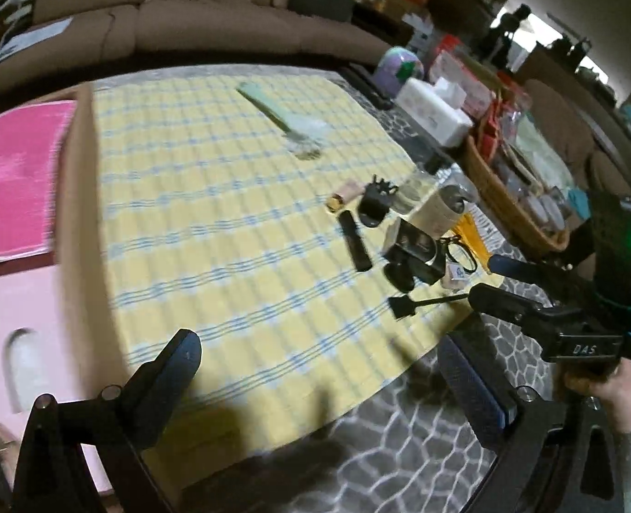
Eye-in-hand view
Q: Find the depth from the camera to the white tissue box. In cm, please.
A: 49.6
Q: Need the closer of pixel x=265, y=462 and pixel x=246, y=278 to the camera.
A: pixel x=265, y=462
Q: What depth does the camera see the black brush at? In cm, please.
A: 29.4
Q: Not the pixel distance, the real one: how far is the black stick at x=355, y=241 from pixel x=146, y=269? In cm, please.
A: 21.0
